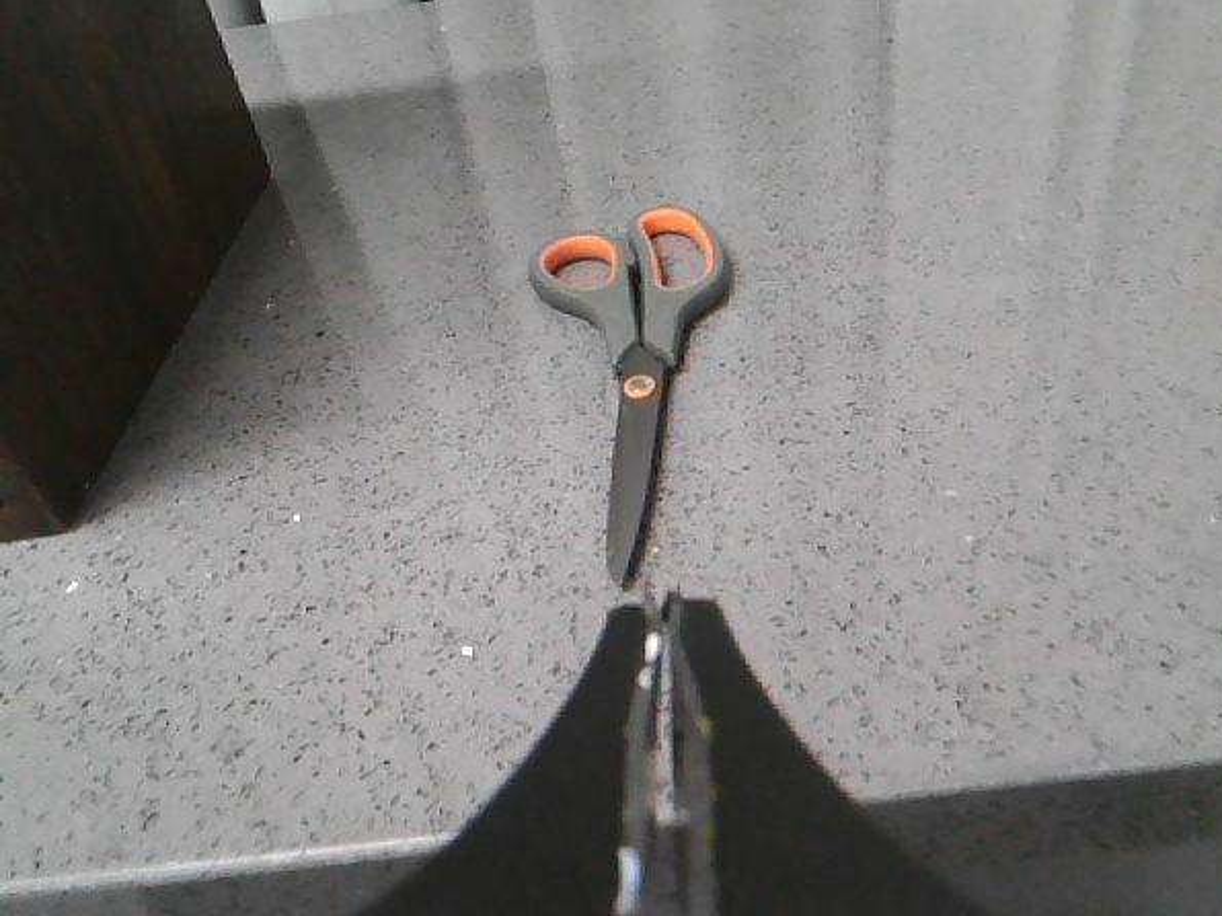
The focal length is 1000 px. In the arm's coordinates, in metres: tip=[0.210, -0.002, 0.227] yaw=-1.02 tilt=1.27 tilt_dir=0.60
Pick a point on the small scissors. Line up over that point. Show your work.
Small scissors: at (645, 315)
Spot straight below the gripper: below the picture
Gap right in the picture ≈ -0.020 m
Gap up in the picture ≈ 0.237 m
Picture right, in the arm's axes = (cos(yaw), sin(yaw)) = (cos(-1.02), sin(-1.02)) = (0.523, -0.852)
Picture up, in the arm's axes = (-sin(yaw), cos(yaw)) = (0.852, 0.523)
Move = gap right × picture right + gap up × picture up = -0.020 × (0.523, -0.852) + 0.237 × (0.852, 0.523) = (0.191, 0.141) m
Target = tip + move = (0.210, -0.002) + (0.191, 0.141) = (0.401, 0.139) m
Length of the move = √(0.191² + 0.141²) = 0.237 m
Lined up already (within 0.02 m)? 0.237 ≥ 0.02, so no
